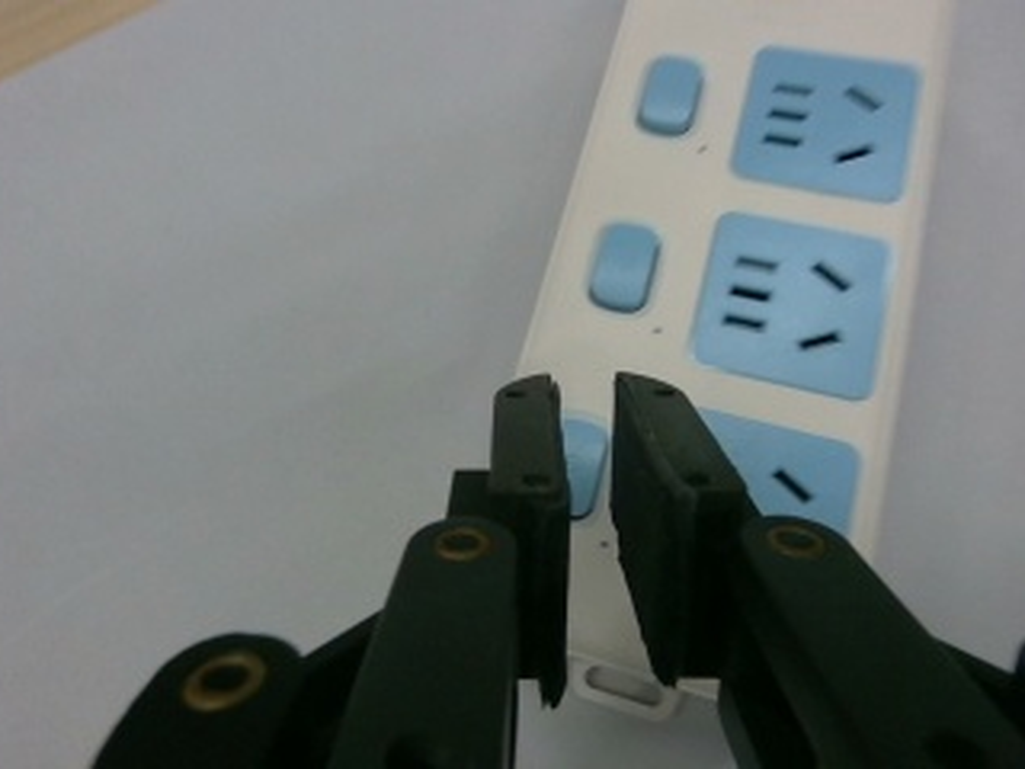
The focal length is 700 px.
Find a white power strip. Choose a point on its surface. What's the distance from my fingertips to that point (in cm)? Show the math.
Where the fingertips would meet: pixel (587, 431), depth ≈ 11.4 cm
White power strip: pixel (578, 193), depth ≈ 14.7 cm
Ahead = object depth − fingertip depth = 14.7 − 11.4 = 3.3 cm
Right of the fingertips ≈ 0.1 cm
Down from the fingertips ≈ -4.8 cm
Straight-line distance = √(ahead² + right² + down²) = √(3.3² + 0.1² + (-4.8)²) = 5.8 cm
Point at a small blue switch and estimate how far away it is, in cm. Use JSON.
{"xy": [584, 466], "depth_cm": 13.1}
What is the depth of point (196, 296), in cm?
18.7
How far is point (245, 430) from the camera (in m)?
0.174
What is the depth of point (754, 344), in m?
0.133
